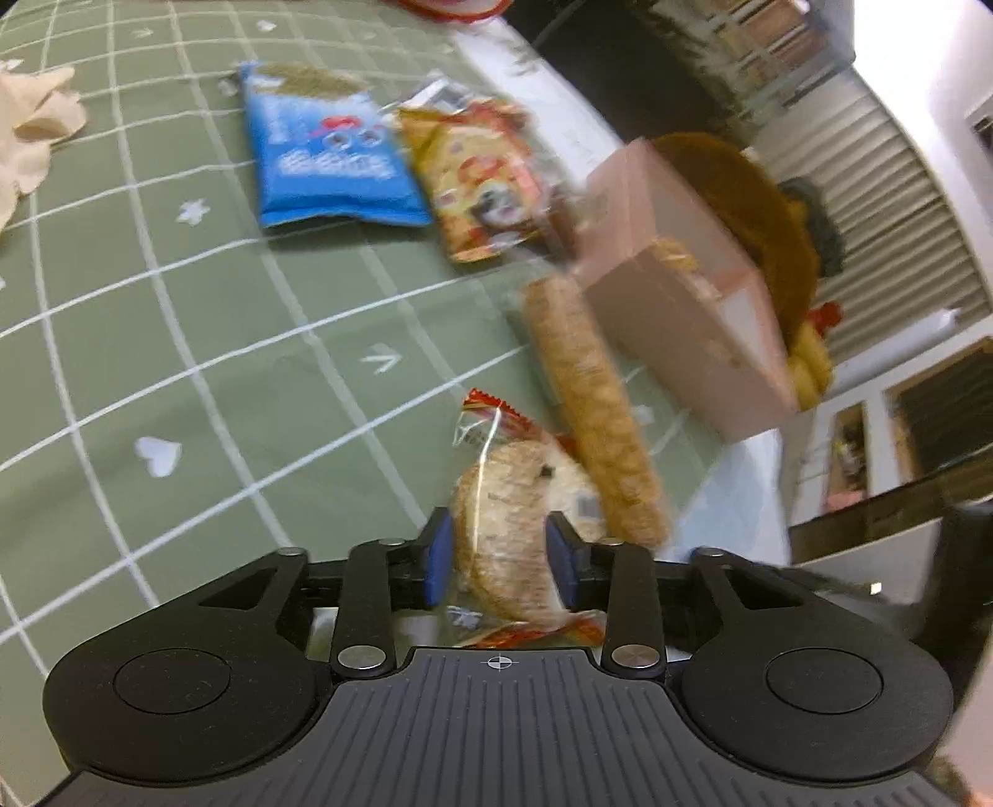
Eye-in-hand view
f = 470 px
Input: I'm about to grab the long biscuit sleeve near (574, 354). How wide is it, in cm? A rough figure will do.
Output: 3 cm
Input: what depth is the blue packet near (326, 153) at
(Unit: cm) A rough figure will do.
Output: 19 cm
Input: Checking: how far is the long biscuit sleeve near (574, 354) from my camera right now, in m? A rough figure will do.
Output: 0.23 m
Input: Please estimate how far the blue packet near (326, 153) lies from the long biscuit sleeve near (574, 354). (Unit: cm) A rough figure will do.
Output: 16 cm
